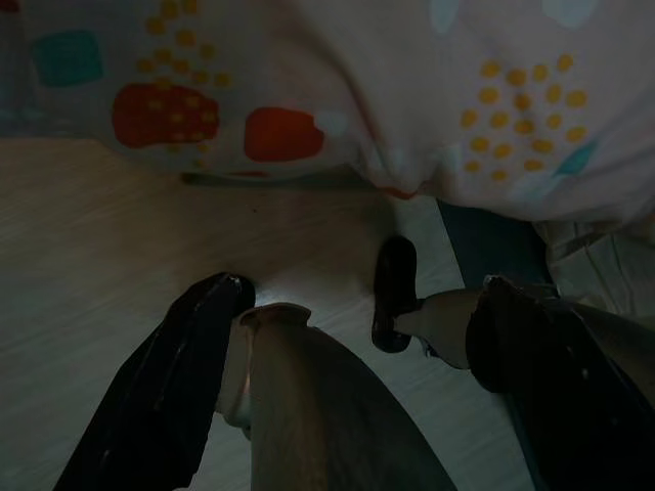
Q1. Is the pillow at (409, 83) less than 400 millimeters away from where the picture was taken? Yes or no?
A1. Yes

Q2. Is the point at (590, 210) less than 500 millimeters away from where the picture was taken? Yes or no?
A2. Yes

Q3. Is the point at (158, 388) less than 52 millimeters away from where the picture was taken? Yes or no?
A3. No

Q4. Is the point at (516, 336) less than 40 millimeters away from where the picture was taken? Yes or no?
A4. No

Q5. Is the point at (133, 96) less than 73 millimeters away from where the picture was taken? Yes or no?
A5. No

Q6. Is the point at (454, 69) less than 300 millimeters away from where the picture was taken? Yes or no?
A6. Yes

